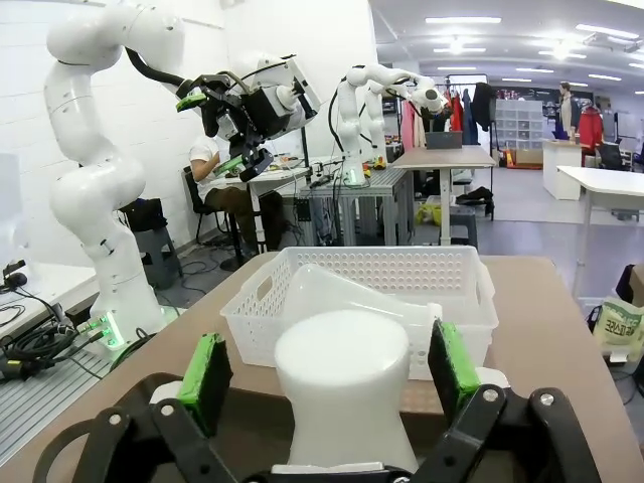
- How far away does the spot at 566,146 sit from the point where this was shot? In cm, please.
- About 427.5 centimeters
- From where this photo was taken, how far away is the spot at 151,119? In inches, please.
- About 128.9 inches
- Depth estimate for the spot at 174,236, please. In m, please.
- About 3.755 meters
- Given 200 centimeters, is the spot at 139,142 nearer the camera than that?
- Nope
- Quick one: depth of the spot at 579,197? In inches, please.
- About 169.4 inches
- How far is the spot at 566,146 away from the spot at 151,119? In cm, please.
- About 533.9 centimeters
